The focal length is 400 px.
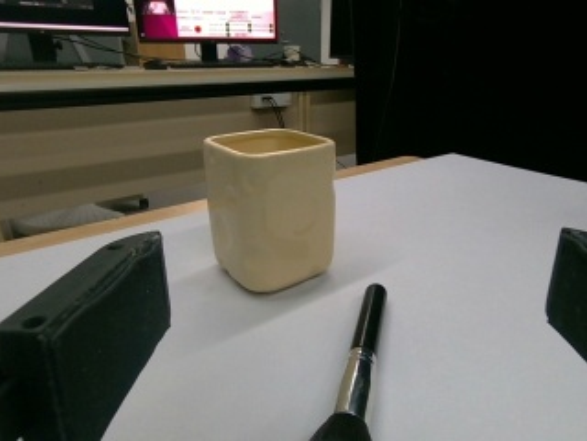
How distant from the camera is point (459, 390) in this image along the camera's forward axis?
0.709ft

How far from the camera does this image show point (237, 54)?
2032mm

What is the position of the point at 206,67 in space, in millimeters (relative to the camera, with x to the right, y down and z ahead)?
(-358, -635, 1668)

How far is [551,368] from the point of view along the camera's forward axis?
228mm

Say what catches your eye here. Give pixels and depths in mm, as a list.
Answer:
- worktop [496,276]: 327 mm

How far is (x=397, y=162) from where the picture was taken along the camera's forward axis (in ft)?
2.484

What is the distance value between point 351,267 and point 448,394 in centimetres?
14.9

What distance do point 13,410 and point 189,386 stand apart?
185 mm

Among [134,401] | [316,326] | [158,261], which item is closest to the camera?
[158,261]

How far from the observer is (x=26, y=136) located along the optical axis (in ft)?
4.115

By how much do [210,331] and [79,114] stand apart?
1285mm

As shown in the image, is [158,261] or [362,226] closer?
[158,261]

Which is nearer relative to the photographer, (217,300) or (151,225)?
(217,300)

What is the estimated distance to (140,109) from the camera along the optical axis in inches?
55.57

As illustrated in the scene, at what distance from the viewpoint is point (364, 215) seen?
0.462 m

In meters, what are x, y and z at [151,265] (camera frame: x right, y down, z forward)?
(-0.029, 0.009, 0.084)

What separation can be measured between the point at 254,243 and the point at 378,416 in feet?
0.460

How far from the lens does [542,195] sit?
510 millimetres
